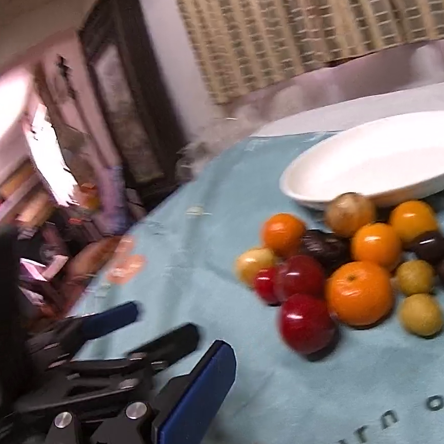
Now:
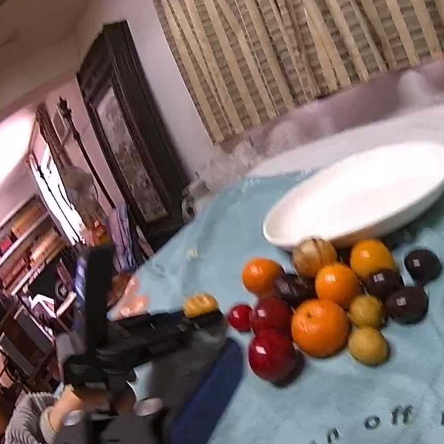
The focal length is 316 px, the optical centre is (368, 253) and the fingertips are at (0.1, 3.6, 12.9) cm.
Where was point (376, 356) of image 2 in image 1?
[433, 327]
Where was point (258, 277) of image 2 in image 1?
[281, 234]
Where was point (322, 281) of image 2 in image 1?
[362, 241]
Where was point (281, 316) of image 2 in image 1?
[314, 279]
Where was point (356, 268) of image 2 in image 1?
[399, 229]
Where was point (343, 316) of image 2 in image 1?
[388, 281]
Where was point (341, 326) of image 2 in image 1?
[387, 291]
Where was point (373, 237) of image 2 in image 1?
[414, 198]
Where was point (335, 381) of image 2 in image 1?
[384, 354]
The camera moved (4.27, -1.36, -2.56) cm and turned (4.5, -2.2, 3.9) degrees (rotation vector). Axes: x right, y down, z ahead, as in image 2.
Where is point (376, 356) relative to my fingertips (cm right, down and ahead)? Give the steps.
Same point in image 1: (433, 327)
Lens distortion: small
Corrected for the turn = (433, 327) rotated by (-4.5, 2.2, -3.9) degrees = (453, 349)
Shift in x = 453 − 376 = 77 px
Pixels from centre = 453 − 368 = 85 px
Depth = (focal length × move right − pixels from centre × move ahead) ÷ shift = (316 × 4.27 − 85 × (-2.56)) ÷ 77 = (1349.32 − (-217.6)) ÷ 77 = 1566.92 ÷ 77 = 20.3 cm
Right of the camera ≈ 0.5 cm
Down from the camera ≈ 7.0 cm
From the fingertips = (right, down, depth) − fingertips = (0.5, 7.0, 20.3) − (0.1, 3.6, 12.9) = (0.4, 3.4, 7.4) cm
Between the fingers? no
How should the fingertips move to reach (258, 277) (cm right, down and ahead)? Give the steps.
Same point in image 1: (281, 234)
Lens distortion: too large to triangulate
Depth by eye ≈ 30.4 cm
Right of the camera ≈ -11.1 cm
Down from the camera ≈ 2.5 cm
From the fingertips = (right, down, depth) − fingertips = (-11.1, 2.5, 30.4) − (0.1, 3.6, 12.9) = (-11.2, -1.1, 17.5) cm
Between the fingers? no
